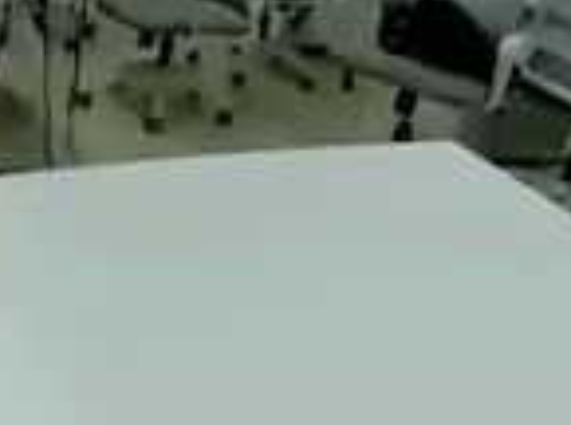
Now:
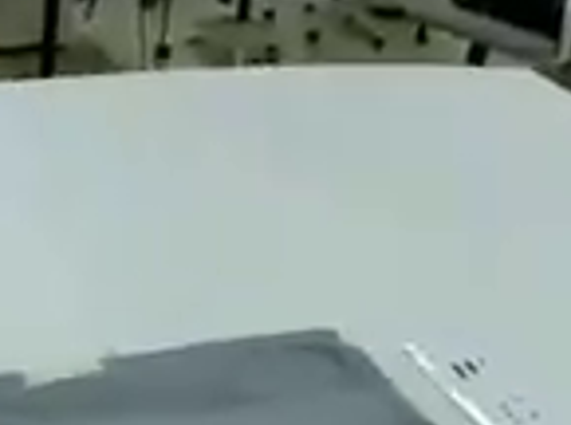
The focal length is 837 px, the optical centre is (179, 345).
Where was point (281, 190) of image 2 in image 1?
[143, 343]
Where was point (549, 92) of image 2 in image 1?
[475, 172]
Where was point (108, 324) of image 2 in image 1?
out of view
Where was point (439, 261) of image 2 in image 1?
out of view
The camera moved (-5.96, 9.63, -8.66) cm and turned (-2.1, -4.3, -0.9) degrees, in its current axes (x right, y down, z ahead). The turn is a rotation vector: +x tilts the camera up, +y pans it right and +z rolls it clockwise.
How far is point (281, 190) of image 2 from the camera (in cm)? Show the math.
In image 1: (143, 343)
Lens distortion: small
With the camera's turn undone = (143, 343) rotated by (2.1, 4.3, 0.9) degrees = (206, 312)
Disparity in y = 312 - 190 = 122 px
Pixels from centre = 312 - 345 = -33 px
Depth = (focal length · move down - pixels from centre · move ahead) / disparity = (837 · 9.63 - (-33) · (-8.66)) / 122 = (8060.31 - 285.78) / 122 = 7774.53 / 122 = 63.7 cm
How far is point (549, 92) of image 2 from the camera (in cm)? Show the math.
In image 1: (475, 172)
Lens distortion: too large to triangulate
Estimated depth ≈ 96.5 cm
